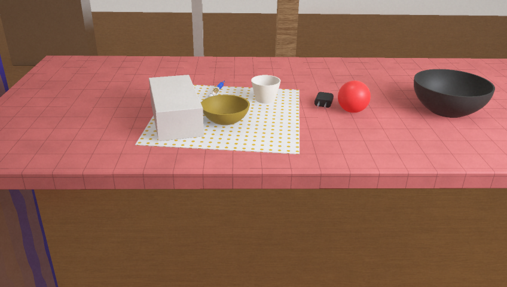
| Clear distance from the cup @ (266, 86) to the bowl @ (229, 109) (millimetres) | 47 |
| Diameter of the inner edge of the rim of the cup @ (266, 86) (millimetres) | 50 |
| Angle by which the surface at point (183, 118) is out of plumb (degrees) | 0 |
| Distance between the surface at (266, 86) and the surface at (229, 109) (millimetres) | 81 |
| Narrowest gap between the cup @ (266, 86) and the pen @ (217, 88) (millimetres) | 73 |
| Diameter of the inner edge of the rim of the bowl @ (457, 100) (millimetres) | 129 |
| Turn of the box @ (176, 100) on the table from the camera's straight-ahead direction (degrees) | 16 |
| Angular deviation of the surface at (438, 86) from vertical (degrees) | 35 |
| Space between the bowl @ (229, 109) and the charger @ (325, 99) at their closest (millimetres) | 128 |
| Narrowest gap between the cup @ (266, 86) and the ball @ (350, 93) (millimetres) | 106 |
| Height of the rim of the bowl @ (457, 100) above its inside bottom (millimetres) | 46 |
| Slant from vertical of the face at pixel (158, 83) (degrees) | 90 |
